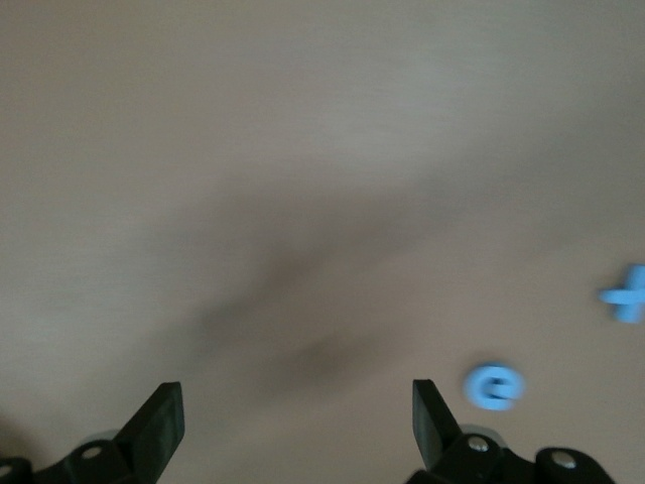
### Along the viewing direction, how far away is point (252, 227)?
247 millimeters

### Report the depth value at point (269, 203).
244 millimeters

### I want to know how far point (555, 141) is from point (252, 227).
192 millimeters

